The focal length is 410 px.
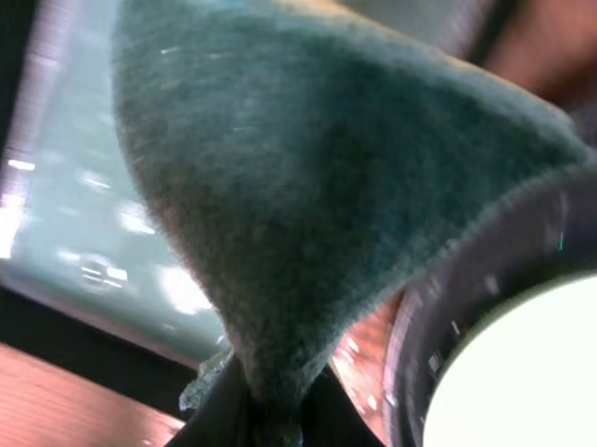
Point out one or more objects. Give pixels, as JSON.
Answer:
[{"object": "dark green cloth", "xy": [311, 186]}]

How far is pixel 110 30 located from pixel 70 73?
0.029 meters

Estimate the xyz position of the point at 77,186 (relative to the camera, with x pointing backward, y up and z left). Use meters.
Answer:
(-0.199, 0.019, 0.113)

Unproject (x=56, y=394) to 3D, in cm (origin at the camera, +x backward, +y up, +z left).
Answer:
(-24.2, -10.7, 15.1)

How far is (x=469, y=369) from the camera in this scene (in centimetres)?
22.2

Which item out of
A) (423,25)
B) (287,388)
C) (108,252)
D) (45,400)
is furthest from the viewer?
(45,400)

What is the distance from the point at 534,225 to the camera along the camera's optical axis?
199 mm

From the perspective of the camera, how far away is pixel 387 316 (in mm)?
219

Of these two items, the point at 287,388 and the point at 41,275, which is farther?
the point at 41,275

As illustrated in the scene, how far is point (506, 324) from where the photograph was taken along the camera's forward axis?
0.703ft

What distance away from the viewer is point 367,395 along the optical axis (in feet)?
0.763

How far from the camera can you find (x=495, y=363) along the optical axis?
0.220 m

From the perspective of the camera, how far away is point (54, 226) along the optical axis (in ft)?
0.674

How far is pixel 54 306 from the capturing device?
21.7 cm

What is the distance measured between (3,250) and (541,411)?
30.8 centimetres

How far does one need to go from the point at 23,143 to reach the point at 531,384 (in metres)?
0.294

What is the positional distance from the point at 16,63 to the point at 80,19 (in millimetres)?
39

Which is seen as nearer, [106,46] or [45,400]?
[106,46]
